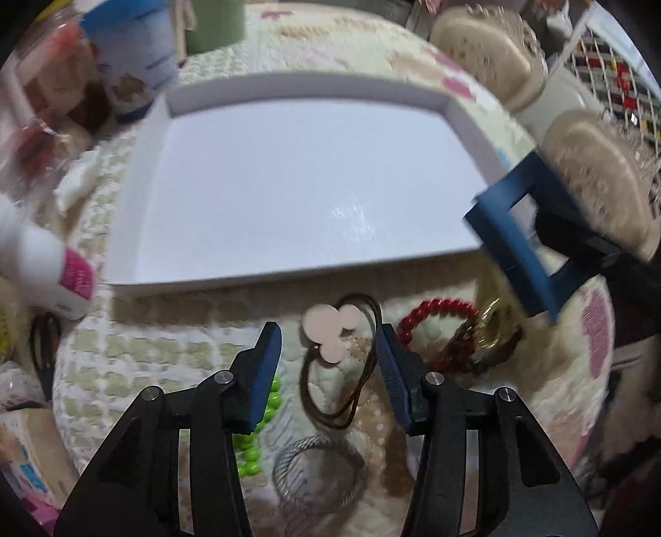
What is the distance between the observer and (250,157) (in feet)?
0.615

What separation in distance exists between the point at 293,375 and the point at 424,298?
0.102 m

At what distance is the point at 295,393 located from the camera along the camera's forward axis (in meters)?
0.137

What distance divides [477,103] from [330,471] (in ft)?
1.711

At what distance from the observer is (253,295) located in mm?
153

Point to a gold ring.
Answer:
[488, 343]

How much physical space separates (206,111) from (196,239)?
0.510 feet

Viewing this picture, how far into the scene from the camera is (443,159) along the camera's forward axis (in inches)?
8.79

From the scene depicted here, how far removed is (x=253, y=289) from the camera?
154 mm

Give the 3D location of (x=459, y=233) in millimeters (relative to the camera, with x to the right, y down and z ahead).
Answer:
(112, -32, 192)

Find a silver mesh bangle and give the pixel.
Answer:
(320, 475)

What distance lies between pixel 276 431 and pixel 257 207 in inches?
5.84

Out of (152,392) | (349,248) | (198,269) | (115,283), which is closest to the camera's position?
(152,392)

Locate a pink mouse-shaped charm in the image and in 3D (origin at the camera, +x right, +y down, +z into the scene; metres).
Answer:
(331, 331), at (0.003, 0.037, 0.153)

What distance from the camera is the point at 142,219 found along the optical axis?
0.511 feet

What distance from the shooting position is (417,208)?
19.3 centimetres

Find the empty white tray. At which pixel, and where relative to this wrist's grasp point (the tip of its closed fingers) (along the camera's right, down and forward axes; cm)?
[136, 182], offset (-14.7, -10.3, 1.8)

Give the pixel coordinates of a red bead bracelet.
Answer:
[434,309]

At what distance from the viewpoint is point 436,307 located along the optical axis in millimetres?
162

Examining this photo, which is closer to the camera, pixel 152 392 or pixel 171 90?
pixel 152 392

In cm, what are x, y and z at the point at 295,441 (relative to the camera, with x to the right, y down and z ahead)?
(-1.8, 10.1, 12.6)

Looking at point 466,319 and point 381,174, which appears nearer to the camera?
point 466,319
